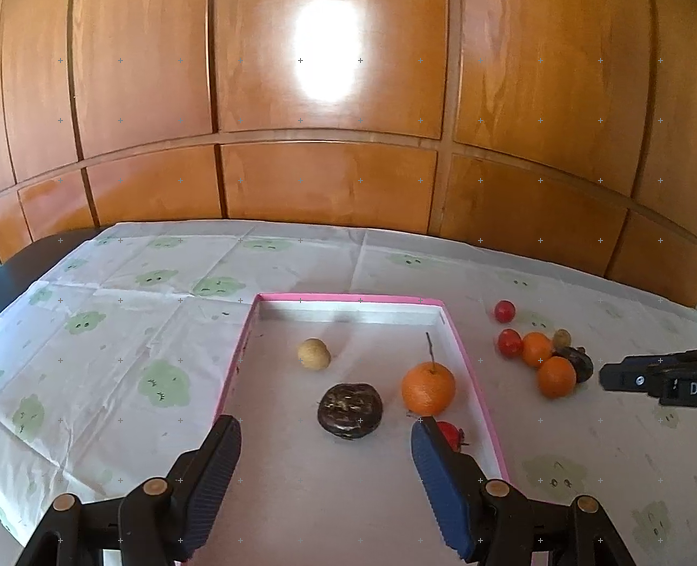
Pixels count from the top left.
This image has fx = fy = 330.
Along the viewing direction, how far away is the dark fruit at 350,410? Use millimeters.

Roughly 210 mm.

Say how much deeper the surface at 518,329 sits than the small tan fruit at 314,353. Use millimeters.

Roughly 92 mm.

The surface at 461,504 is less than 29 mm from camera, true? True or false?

False.

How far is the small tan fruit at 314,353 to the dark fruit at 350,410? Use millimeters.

Roughly 64 mm.

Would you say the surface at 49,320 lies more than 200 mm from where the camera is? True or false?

True.

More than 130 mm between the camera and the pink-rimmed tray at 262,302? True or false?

True.

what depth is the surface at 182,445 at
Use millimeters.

Roughly 200 mm.

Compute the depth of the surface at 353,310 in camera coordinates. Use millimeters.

Roughly 326 mm.

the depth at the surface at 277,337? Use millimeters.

Roughly 304 mm.

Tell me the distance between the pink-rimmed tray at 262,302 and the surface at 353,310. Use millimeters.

Roughly 89 mm.

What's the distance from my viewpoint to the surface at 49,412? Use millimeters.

Roughly 198 mm.

